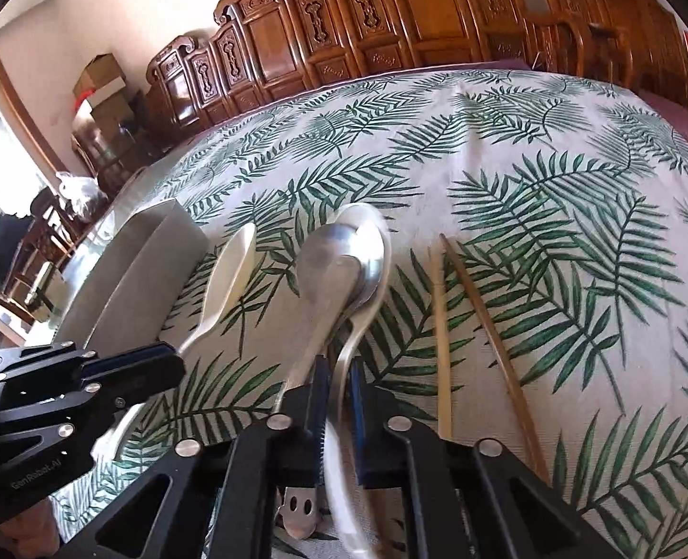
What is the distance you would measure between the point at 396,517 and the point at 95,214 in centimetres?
202.7

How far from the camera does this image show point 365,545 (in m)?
0.08

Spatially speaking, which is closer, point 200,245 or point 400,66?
point 200,245

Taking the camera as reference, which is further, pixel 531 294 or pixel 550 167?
pixel 550 167

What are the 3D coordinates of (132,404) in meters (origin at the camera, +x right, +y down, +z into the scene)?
(-0.094, 0.054, 0.096)

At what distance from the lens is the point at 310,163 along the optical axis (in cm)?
28.8

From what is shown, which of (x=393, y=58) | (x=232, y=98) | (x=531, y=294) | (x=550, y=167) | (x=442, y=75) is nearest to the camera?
(x=531, y=294)

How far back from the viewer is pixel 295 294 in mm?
178

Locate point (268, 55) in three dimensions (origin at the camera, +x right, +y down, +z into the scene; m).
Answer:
(-0.330, -1.019, 1.008)

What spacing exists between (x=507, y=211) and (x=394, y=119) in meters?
0.20

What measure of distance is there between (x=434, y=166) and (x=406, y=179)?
0.03m

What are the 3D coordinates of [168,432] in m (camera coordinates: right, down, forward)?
(-0.111, 0.095, 0.142)

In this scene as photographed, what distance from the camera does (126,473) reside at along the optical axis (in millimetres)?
128

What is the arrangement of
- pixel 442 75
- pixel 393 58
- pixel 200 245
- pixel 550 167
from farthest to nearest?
1. pixel 393 58
2. pixel 442 75
3. pixel 200 245
4. pixel 550 167

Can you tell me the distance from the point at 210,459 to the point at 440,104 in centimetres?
38.5

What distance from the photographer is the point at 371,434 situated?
0.07 m

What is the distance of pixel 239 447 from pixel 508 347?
0.12 meters

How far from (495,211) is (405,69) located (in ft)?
3.46

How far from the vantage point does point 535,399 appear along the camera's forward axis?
0.10 m

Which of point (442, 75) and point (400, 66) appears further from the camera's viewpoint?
point (400, 66)

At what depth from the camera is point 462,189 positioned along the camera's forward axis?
0.619ft

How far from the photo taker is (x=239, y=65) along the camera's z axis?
3.541ft

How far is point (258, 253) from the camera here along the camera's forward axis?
0.22 meters
